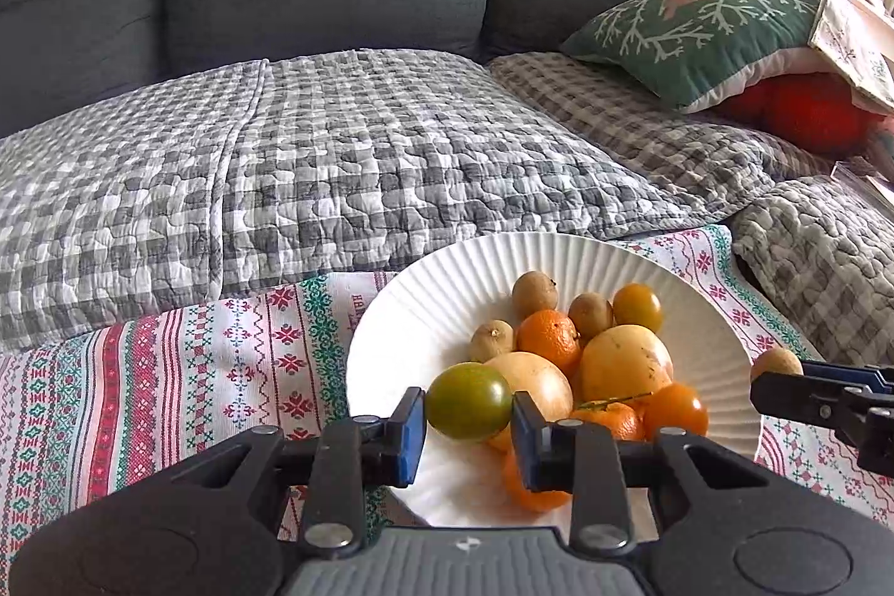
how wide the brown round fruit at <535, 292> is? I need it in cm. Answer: About 2.6 cm.
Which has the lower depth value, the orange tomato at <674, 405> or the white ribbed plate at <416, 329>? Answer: The orange tomato.
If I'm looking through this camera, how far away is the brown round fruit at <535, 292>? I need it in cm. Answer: About 25.7 cm.
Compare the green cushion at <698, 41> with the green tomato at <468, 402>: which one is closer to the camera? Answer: The green tomato.
